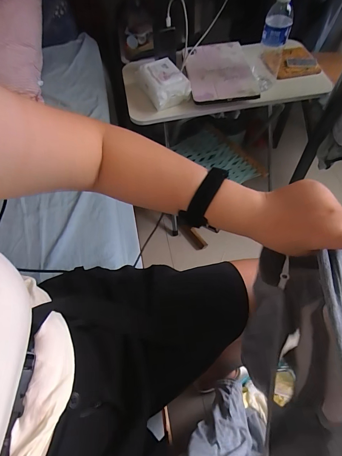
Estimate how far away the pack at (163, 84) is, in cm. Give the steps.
Edges: (149, 62), (179, 104)
Physical size ≈ 14.6 cm
Apparent size = √((179 − 149)² + (104 − 62)²) = 52 px
Focal length ≈ 290 px
Distance from the camera = focal length × physical size / apparent size = 290 × 14.6 / 52 = 81.4 cm
